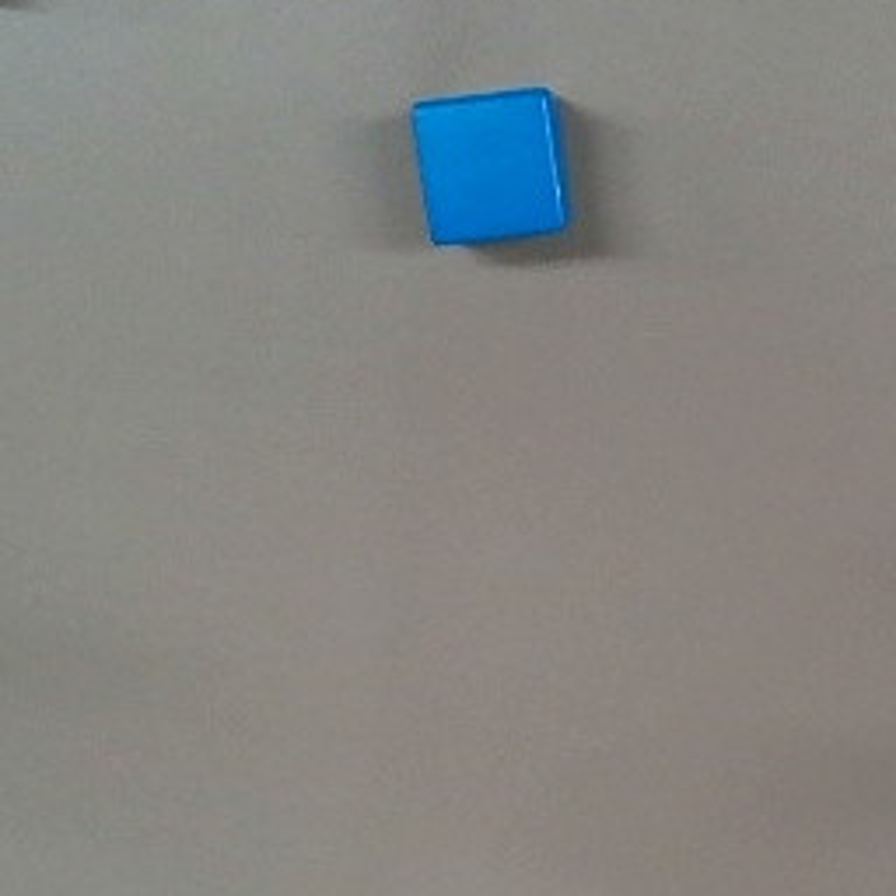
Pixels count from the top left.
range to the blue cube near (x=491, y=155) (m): 0.48
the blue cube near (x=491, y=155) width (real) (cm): 5
